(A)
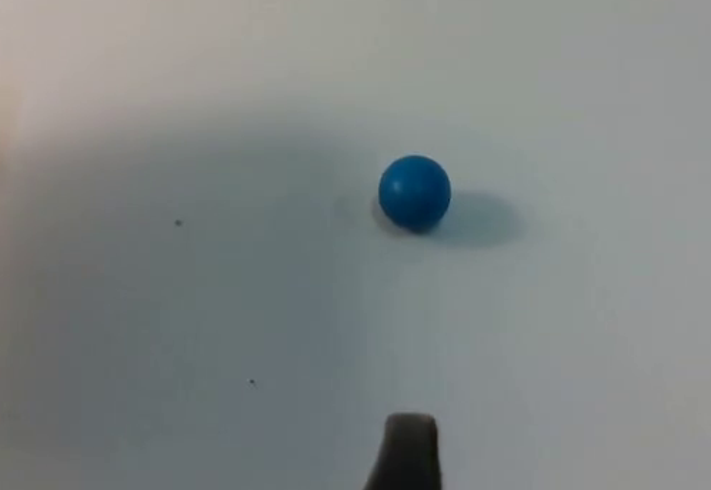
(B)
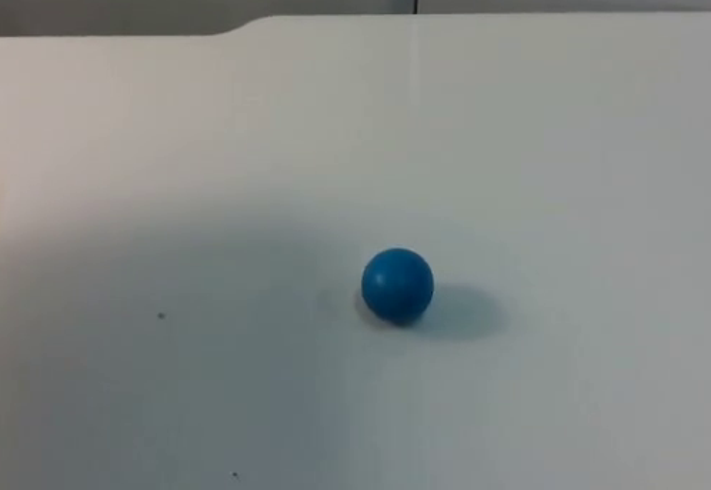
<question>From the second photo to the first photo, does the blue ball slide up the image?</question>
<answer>yes</answer>
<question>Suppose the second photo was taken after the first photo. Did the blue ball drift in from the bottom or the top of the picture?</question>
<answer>the top</answer>
